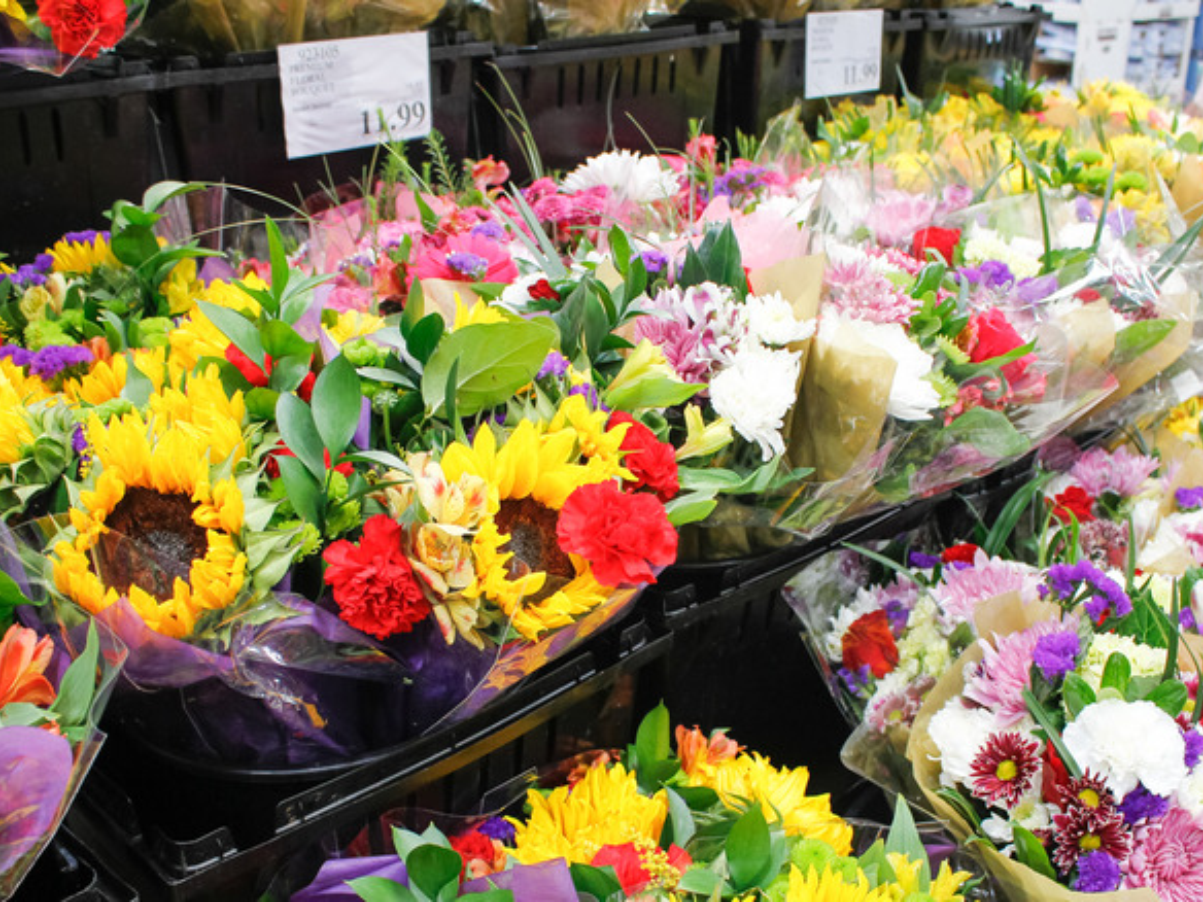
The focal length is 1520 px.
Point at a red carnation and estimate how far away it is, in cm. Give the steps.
Pixel: (375, 581)
Endpoints: (365, 522), (394, 633)
Span in the image = √((394 - 365)² + (633 - 522)²) = 115 px
Physical span ≈ 6.6 cm
Depth = focal length × physical span / span in the image = 1520 × 6.6 / 115 = 87.2 cm
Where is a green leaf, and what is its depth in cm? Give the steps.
Pixel: (487, 363)
Endpoints: (421, 394), (555, 330)
Span in the image = √((555 - 421)² + (394 - 330)²) = 148 px
Physical span ≈ 9.5 cm
Depth = focal length × physical span / span in the image = 1520 × 9.5 / 148 = 97.6 cm
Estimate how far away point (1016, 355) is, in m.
1.256
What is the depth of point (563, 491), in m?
0.918
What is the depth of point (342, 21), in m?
1.584
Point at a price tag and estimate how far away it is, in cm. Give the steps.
Pixel: (355, 91)
Endpoints: (281, 108), (429, 77)
Span in the image = √((429 - 281)² + (108 - 77)²) = 151 px
Physical span ≈ 15.7 cm
Depth = focal length × physical span / span in the image = 1520 × 15.7 / 151 = 158.0 cm
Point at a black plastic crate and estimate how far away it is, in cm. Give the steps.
Pixel: (258, 122)
Endpoints: (176, 134), (472, 110)
Span in the image = √((472 - 176)² + (134 - 110)²) = 297 px
Physical span ≈ 30.0 cm
Depth = focal length × physical span / span in the image = 1520 × 30.0 / 297 = 153.5 cm
